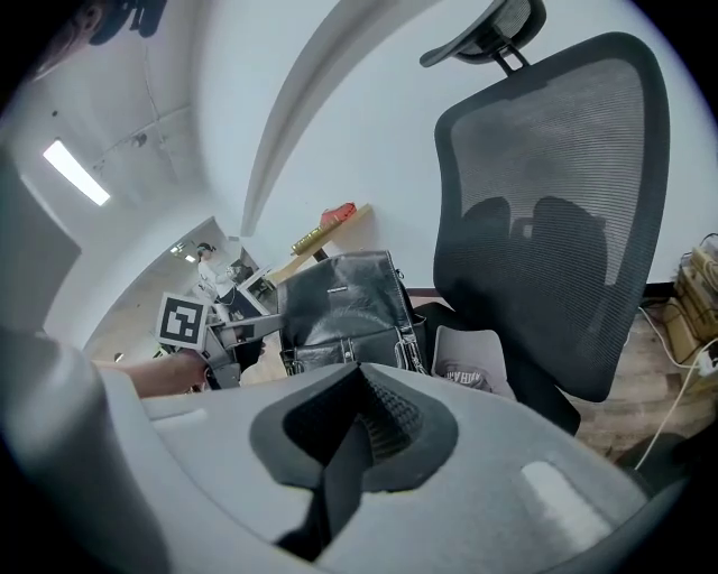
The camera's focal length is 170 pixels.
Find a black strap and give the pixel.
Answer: (408, 350)
